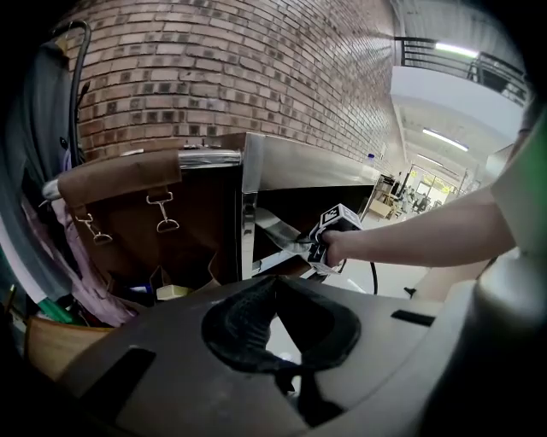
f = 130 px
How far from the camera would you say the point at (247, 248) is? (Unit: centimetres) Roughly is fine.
Close to 23 centimeters.

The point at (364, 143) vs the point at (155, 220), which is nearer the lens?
The closer one is the point at (155, 220).

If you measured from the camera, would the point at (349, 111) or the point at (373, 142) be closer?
the point at (349, 111)

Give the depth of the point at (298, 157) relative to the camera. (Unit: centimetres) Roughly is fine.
About 19 centimeters.

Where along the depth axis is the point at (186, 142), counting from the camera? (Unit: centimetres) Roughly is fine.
I'd estimate 44 centimeters.

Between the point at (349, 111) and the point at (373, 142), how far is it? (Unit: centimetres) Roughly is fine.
Roughly 98 centimeters.

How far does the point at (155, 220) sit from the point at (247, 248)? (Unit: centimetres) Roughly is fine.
About 15 centimeters.

